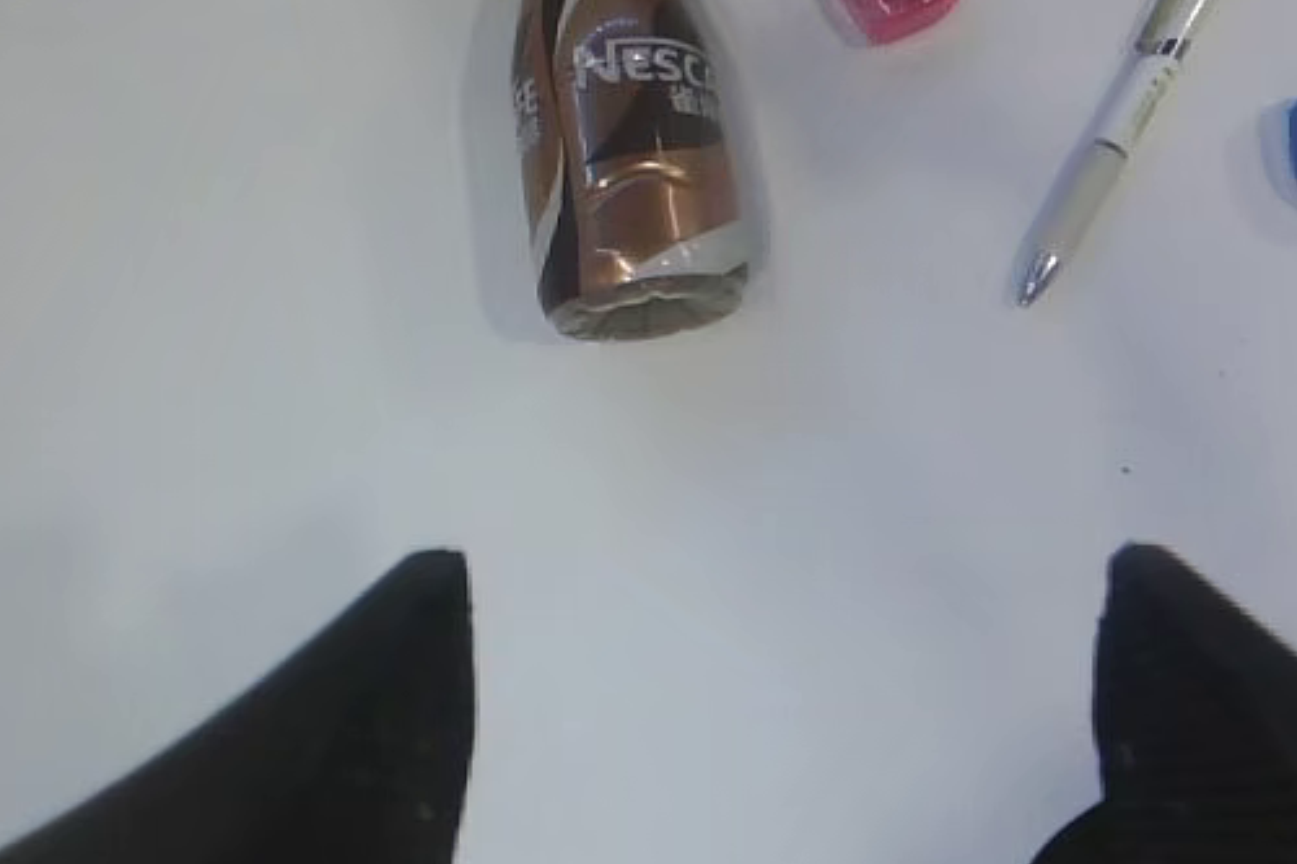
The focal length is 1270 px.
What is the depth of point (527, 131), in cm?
34.7
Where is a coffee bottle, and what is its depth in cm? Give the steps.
Pixel: (626, 169)
Endpoints: (514, 67), (701, 40)
Apparent span = sqrt((701 - 514)^2 + (67 - 40)^2) = 189 px
Physical span ≈ 5.2 cm
Distance from the camera = focal length * physical span / apparent span = 1270 * 5.2 / 189 = 34.9 cm
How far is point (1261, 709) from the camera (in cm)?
8.8
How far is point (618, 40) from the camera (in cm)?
34.0
